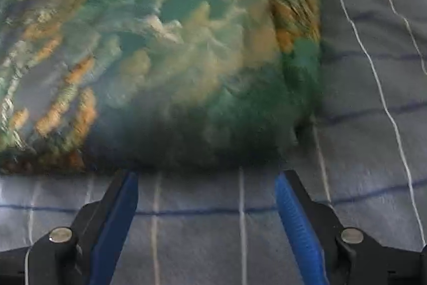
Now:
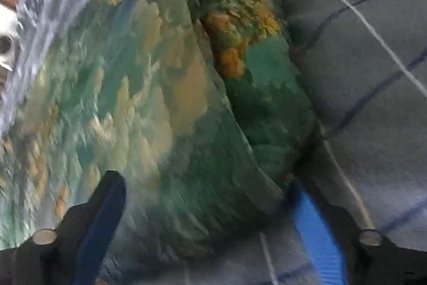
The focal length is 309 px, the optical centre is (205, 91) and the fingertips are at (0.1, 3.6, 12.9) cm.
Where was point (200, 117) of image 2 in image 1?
[264, 61]
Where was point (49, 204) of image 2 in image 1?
[57, 70]
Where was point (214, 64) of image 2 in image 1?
[273, 34]
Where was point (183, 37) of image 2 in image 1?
[264, 3]
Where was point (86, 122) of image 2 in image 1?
[139, 17]
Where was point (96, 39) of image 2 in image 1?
out of view
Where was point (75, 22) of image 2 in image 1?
out of view
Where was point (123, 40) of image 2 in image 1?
out of view
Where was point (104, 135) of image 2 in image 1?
[166, 35]
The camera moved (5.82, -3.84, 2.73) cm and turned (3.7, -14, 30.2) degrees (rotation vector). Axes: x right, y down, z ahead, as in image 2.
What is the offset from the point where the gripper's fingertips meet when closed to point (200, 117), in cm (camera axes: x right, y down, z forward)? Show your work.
Match in image 1: (264, 61)
Lens distortion: small
With the camera's turn undone = (264, 61) rotated by (-3.7, 14, -30.2) degrees = (323, 31)
Shift in x = 323 - 200 = 123 px
Pixels from centre = 323 - 205 = 118 px
Depth = (focal length * move right - pixels from centre * move ahead) / shift = (309 * 5.82 - 118 * 2.73) / 123 = (1798.38 - 322.14) / 123 = 1476.24 / 123 = 12.0 cm
Right of the camera = (x - centre x) * depth / focal length = (200 - 205) * 12.0 / 309 = -0.2 cm
Down from the camera = (y - centre y) * depth / focal length = (117 - 91) * 12.0 / 309 = 1.0 cm
From the fingertips = (right, down, depth) - fingertips = (-0.2, 1.0, 12.0) - (0.1, 3.6, 12.9) = (-0.3, -2.6, -0.9) cm
Between the fingers? no
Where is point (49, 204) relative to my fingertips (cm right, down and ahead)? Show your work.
Match in image 1: (57, 70)
Lens distortion: too large to triangulate
Estimated depth: about 17.8 cm
Right of the camera: about -10.5 cm
Down from the camera: about 7.6 cm
From the fingertips = (right, down, depth) - fingertips = (-10.5, 7.6, 17.8) - (0.1, 3.6, 12.9) = (-10.6, 4.0, 4.9) cm
Between the fingers? no
